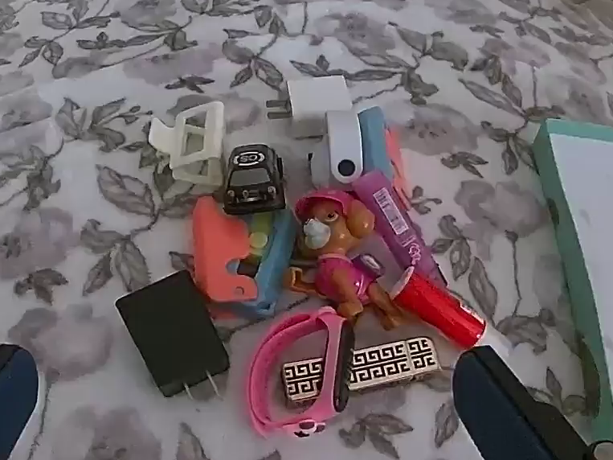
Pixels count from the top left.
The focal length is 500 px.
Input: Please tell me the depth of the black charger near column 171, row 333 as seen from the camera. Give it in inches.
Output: 9.3 inches
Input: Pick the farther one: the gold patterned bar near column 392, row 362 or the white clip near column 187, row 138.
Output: The white clip
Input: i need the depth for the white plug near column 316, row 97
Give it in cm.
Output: 33.0 centimeters
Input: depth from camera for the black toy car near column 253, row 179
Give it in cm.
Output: 26.4 centimeters
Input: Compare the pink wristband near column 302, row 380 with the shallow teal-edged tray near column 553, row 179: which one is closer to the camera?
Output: The pink wristband
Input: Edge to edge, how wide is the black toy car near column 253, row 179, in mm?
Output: 32 millimeters
